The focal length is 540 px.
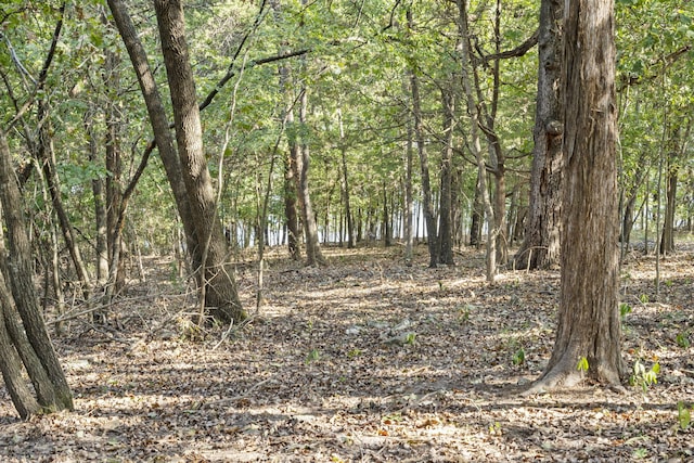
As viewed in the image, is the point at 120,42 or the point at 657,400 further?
the point at 120,42

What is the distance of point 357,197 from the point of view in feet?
109

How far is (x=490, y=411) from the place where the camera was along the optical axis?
5059 millimetres

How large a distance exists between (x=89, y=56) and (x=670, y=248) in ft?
53.6

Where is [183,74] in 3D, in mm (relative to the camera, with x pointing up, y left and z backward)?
(2417, 2509, -8258)

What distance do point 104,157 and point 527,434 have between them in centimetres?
1014

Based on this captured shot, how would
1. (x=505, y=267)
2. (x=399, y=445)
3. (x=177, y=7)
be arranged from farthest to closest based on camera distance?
(x=505, y=267) → (x=177, y=7) → (x=399, y=445)

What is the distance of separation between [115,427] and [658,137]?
503 inches

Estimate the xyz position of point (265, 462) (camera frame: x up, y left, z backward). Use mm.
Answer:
(-1915, 679, -4453)

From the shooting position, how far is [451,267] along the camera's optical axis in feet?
50.0

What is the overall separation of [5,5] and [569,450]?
8.03 metres

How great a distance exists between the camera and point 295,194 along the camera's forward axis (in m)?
19.7

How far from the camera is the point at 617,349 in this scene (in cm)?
515

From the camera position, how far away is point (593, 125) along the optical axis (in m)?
4.82

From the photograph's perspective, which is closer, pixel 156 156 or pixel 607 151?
pixel 607 151

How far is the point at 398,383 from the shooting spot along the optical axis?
6270 mm

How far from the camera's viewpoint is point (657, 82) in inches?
405

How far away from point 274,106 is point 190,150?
17.2 feet

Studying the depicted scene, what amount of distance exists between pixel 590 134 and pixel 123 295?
11590 millimetres

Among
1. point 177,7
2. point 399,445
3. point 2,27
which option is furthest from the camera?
point 177,7

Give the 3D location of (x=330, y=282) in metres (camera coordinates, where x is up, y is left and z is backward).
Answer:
(-1.36, 0.45, -14.36)

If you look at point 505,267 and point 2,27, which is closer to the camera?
point 2,27

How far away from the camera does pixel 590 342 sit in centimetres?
508
